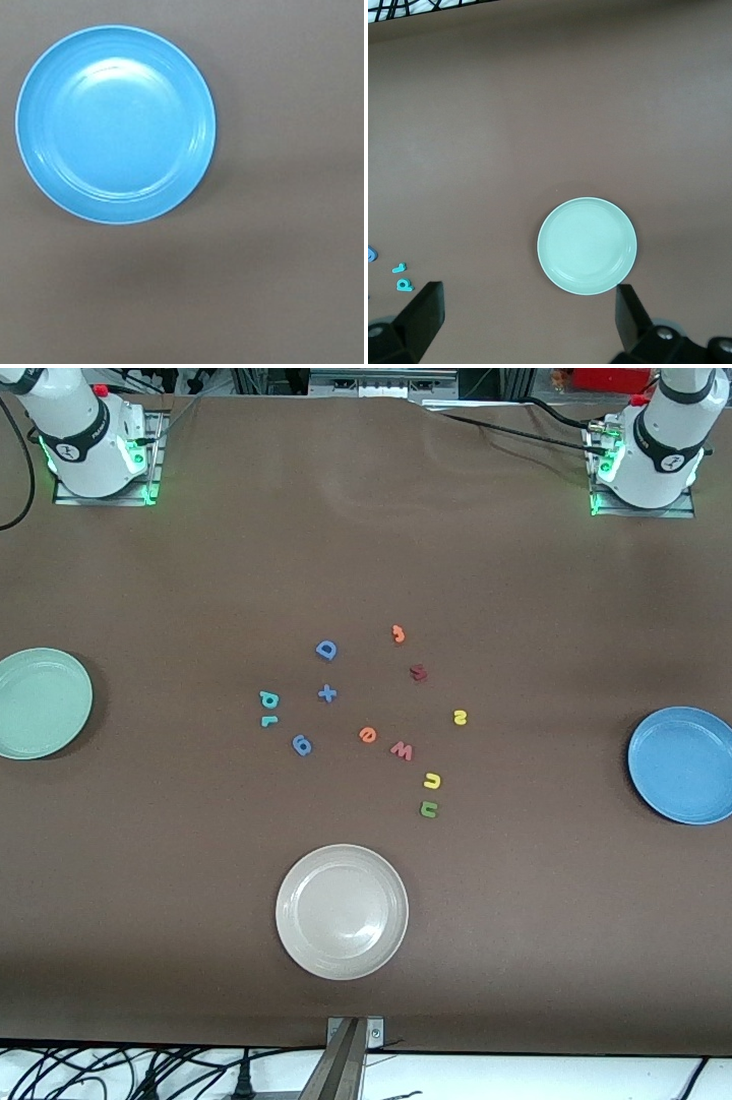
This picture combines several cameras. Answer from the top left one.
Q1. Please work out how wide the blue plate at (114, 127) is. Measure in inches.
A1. Approximately 7.8 in.

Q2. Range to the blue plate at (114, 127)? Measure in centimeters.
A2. Approximately 54.7 cm.

